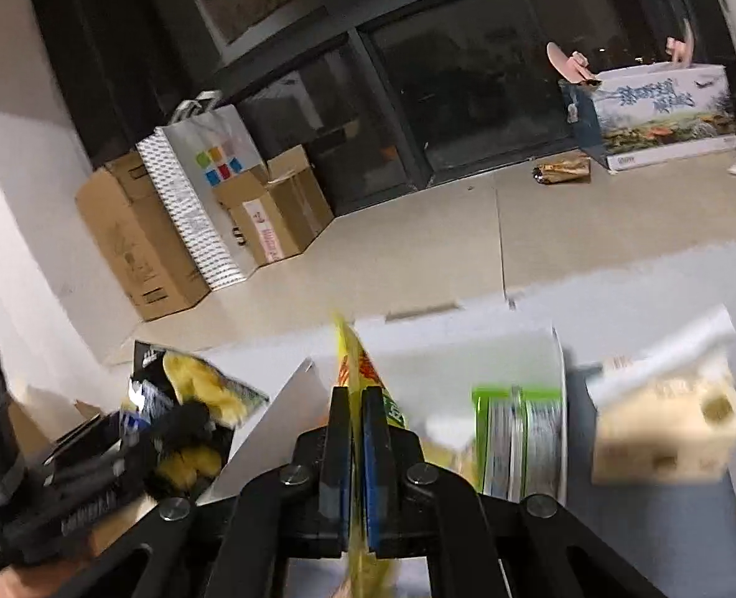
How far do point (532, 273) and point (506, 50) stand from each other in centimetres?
61.3

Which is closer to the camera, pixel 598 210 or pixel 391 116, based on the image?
pixel 598 210

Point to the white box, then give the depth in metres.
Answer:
(484, 343), 0.355 metres

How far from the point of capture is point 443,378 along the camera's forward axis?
1.292 feet

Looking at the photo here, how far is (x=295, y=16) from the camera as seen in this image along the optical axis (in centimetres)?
79.0

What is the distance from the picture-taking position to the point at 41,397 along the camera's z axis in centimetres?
101.8

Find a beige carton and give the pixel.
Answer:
[670,424]

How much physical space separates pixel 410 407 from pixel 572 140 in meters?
0.696

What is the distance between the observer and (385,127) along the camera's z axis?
2.825 feet

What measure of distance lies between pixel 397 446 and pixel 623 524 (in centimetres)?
29.1

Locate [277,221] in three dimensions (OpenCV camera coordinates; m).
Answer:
(-0.193, -0.167, 0.794)

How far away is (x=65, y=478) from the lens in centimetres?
13.4

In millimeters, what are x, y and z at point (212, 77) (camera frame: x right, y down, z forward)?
(-425, -617, 868)

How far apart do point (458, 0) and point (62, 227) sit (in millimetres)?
1090

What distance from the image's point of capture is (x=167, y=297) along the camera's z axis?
83.0cm

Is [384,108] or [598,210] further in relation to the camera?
[384,108]

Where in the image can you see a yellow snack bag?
(359,374)

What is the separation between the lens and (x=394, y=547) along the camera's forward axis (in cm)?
6.5

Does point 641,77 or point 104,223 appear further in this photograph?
point 104,223

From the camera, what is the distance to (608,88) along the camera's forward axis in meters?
0.457
